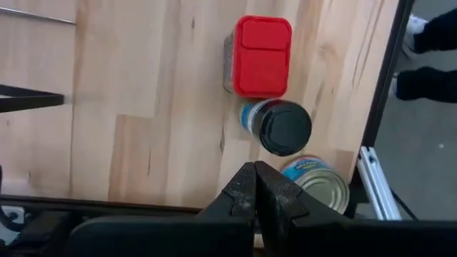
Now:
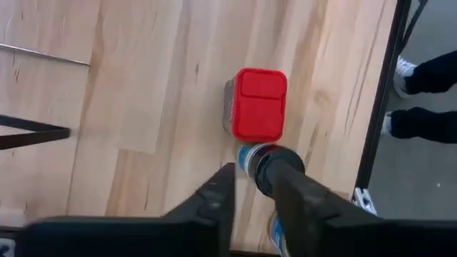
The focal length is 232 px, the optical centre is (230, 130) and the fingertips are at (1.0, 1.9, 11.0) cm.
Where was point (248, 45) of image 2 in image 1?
out of view
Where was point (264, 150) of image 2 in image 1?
[268, 106]
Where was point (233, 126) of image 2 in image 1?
[234, 81]
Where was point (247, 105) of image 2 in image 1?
[249, 58]
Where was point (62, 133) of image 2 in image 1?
[56, 100]
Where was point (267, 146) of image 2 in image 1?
[271, 102]
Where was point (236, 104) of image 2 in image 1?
[237, 57]
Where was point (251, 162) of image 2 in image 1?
[255, 119]
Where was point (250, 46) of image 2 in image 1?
out of view
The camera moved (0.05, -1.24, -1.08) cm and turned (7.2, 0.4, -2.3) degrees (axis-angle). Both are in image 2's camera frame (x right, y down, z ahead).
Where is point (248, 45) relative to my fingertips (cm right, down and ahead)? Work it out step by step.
Match in image 1: out of view, so can't triangulate
Depth ≈ 28.2 cm
Right of the camera = (x - centre x) * depth / focal length = (248 - 230) * 28.2 / 232 = 2.2 cm
Down from the camera = (y - centre y) * depth / focal length = (45 - 130) * 28.2 / 232 = -10.3 cm
From the fingertips = (right, down, depth) - fingertips = (2.2, -10.3, 28.2) - (1.0, 1.9, 11.0) = (1.2, -12.2, 17.2) cm
Between the fingers? no
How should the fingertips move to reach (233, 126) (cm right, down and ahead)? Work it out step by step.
Match in image 1: (234, 81)
Lens distortion: small
Corrected for the turn = (234, 81) rotated by (-7.2, -0.4, 2.3) degrees = (234, 111)
Parallax in y = 111 - 126 = -15 px
Pixels from centre = 111 - 130 = -19 px
Depth = (focal length * move down - pixels from centre * move ahead) / parallax = (232 * (-1.24) - (-19) * (-1.08)) / (-15) = (-287.68 - 20.52) / (-15) = -308.2 / (-15) = 20.5 cm
Right of the camera = (x - centre x) * depth / focal length = (233 - 230) * 20.5 / 232 = 0.3 cm
Down from the camera = (y - centre y) * depth / focal length = (126 - 130) * 20.5 / 232 = -0.4 cm
From the fingertips = (right, down, depth) - fingertips = (0.3, -0.4, 20.5) - (1.0, 1.9, 11.0) = (-0.7, -2.3, 9.5) cm
Between the fingers? no
